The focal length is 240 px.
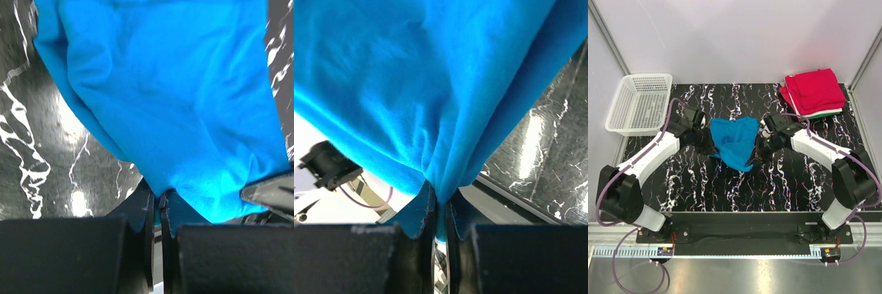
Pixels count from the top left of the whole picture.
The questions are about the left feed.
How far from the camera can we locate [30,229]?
0.033 meters

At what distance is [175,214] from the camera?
0.083m

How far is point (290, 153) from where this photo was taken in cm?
45.8

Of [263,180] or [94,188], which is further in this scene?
[94,188]

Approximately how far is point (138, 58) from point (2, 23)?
10.0cm

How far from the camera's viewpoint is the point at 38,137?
0.737ft

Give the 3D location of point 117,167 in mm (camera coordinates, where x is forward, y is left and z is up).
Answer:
(280, 34, -23)

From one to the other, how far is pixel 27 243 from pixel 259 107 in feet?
0.773

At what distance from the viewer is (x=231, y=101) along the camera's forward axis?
0.222 metres

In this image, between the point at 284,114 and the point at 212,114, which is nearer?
the point at 212,114

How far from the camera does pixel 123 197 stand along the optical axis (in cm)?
30.8

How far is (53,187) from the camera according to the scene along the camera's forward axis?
0.840 feet

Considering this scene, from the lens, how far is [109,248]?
31mm

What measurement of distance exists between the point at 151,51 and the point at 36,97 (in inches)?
4.15

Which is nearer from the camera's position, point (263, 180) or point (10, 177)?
point (263, 180)

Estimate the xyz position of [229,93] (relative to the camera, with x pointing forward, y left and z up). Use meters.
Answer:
(0.223, -0.079, 0.051)

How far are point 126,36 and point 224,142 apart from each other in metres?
0.124
